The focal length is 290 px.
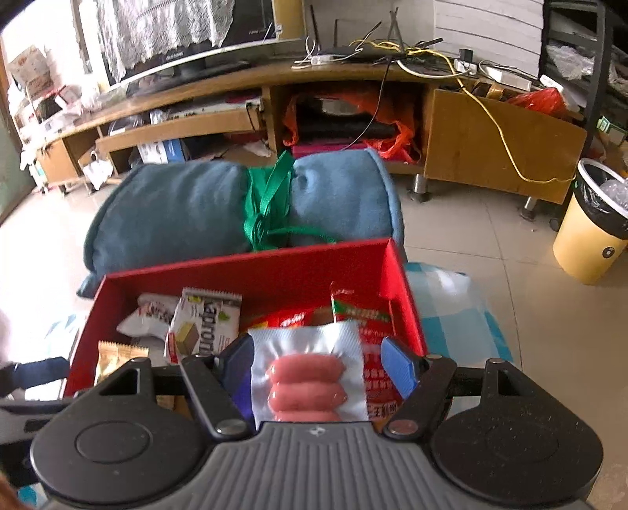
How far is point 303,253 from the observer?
0.757ft

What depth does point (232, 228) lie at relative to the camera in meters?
0.288

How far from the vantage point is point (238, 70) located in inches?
27.93

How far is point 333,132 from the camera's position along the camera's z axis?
0.705 metres

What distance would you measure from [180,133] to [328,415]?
84.0 cm

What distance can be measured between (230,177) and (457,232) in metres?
0.633

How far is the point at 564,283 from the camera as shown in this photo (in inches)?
23.00

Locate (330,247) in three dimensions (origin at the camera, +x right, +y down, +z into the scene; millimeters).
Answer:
(10, -21, 231)

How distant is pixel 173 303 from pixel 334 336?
173 mm

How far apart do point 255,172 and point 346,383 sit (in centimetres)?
27.6

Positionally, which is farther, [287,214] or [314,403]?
[287,214]

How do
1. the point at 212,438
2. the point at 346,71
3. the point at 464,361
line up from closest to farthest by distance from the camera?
1. the point at 212,438
2. the point at 464,361
3. the point at 346,71

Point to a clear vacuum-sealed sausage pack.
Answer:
(306, 377)

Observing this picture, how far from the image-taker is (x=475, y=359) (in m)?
0.222

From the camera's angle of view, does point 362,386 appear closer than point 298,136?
Yes

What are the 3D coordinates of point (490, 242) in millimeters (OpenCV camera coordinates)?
(475, -85, 699)

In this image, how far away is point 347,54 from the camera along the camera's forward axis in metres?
0.611

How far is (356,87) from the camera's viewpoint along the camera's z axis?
2.119 feet
